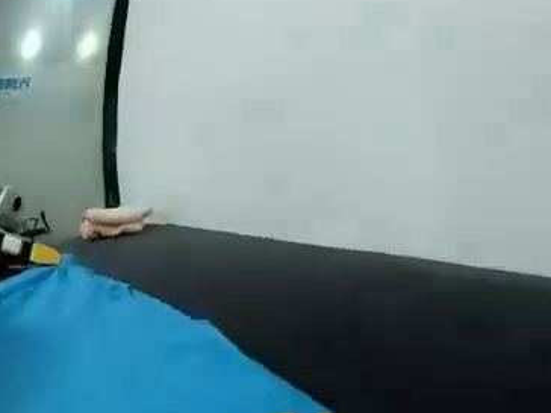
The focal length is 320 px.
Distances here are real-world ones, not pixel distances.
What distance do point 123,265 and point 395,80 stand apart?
0.487 m

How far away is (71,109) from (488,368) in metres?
1.261

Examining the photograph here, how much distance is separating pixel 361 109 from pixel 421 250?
0.230m

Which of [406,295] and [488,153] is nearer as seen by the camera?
[406,295]

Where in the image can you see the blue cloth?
(56, 389)

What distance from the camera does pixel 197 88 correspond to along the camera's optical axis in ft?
2.363

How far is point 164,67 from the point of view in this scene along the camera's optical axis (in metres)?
0.816

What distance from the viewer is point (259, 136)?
606 mm

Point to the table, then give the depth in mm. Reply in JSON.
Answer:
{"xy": [463, 344], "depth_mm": 181}

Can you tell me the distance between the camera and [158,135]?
85.0 cm

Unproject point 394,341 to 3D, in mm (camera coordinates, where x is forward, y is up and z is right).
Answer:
(198, -93, 83)

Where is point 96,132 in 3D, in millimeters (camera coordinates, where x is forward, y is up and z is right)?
(1028, 299, -658)

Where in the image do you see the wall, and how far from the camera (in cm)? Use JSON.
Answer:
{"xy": [463, 73], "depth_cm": 35.5}

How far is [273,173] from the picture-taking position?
59.4cm

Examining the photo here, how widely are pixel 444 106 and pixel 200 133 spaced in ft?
1.724

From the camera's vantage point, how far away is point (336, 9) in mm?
468

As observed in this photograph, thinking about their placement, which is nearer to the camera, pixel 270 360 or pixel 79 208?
pixel 270 360

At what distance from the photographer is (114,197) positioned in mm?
1071

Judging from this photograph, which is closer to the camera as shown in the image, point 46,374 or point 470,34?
point 46,374

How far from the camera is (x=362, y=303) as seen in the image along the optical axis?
0.889 feet
